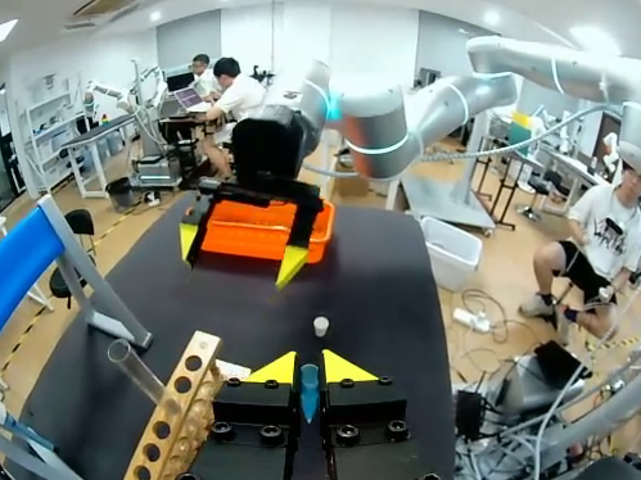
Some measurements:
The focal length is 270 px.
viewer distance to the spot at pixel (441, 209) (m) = 2.16
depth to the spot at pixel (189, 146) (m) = 2.40
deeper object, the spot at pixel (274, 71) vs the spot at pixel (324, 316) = spot at pixel (274, 71)
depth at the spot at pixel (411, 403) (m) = 0.32
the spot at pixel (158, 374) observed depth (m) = 0.32
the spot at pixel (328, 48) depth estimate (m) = 4.03
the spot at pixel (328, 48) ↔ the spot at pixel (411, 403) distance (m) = 5.23
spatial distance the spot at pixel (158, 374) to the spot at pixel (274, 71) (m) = 5.43
